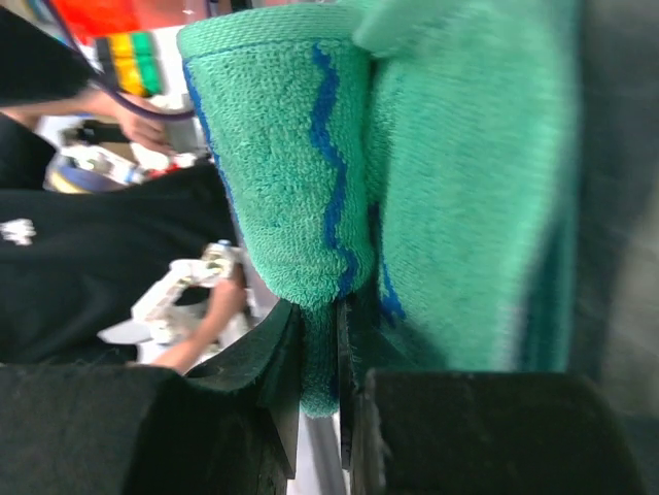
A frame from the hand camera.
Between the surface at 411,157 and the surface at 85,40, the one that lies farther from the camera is the surface at 85,40.
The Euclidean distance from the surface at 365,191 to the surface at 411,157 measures 2.4 centimeters.
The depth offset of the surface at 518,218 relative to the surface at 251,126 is -3.3 centimeters.
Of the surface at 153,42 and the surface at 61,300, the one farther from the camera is the surface at 153,42.
